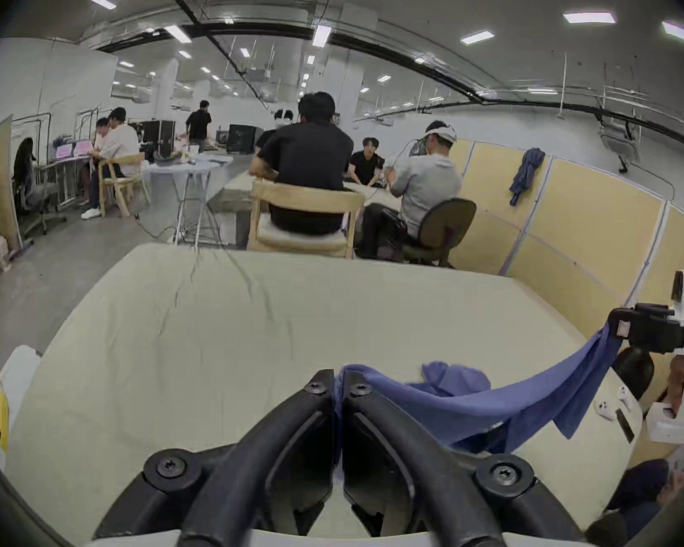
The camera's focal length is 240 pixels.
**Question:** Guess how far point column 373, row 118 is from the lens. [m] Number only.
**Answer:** 6.30

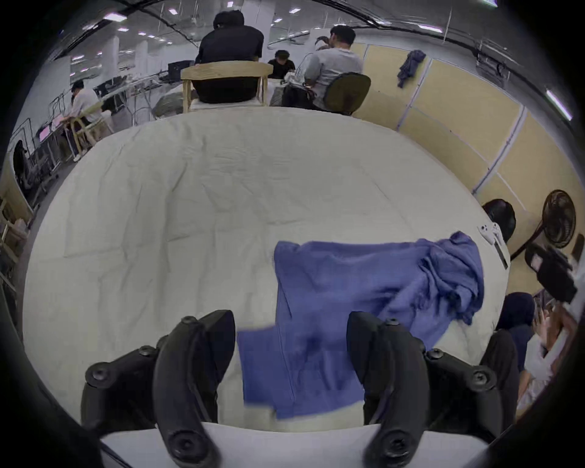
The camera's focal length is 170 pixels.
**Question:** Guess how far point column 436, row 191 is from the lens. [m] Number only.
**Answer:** 0.48

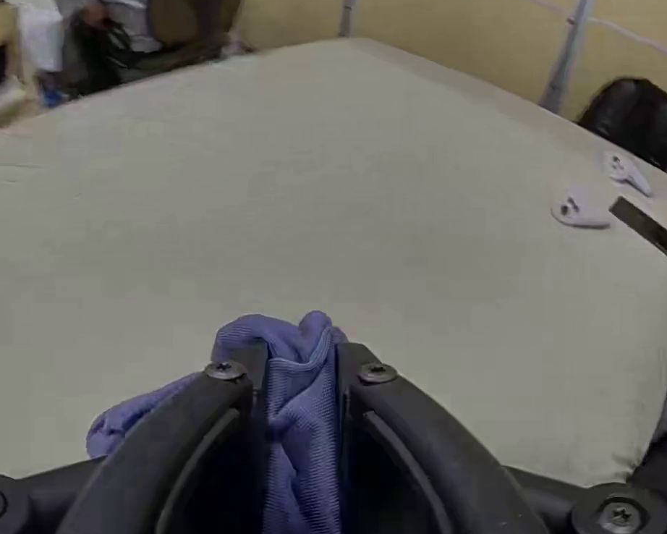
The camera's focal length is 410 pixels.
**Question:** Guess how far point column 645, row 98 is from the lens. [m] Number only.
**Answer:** 0.84

